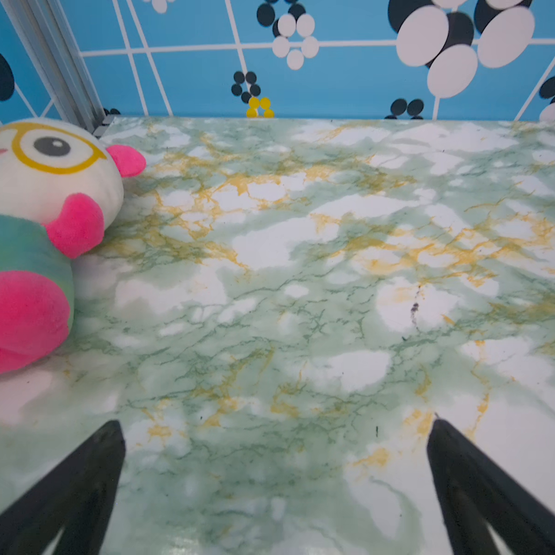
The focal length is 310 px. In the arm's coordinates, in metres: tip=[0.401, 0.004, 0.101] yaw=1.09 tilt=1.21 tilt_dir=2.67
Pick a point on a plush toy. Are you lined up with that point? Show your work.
Plush toy: pixel (30, 193)
Where the gripper would land if lowered vertically: (274, 487)
Offset right in the image ≈ -0.156 m
Offset up in the image ≈ 0.140 m
Image right, in the arm's axes = (cos(yaw), sin(yaw)) = (cos(1.09), sin(1.09)) = (0.462, 0.887)
Image up, in the arm's axes = (-sin(yaw), cos(yaw)) = (-0.887, 0.462)
Move = offset right * image right + offset up * image up = -0.156 * (0.462, 0.887) + 0.140 * (-0.887, 0.462) = (-0.196, -0.074) m
Target = tip + move = (0.401, 0.004) + (-0.196, -0.074) = (0.205, -0.070) m
Distance to move = sqrt((-0.196)^2 + (-0.074)^2) = 0.210 m
Lined up (within 0.02 m)? 0.210 >= 0.02, so no
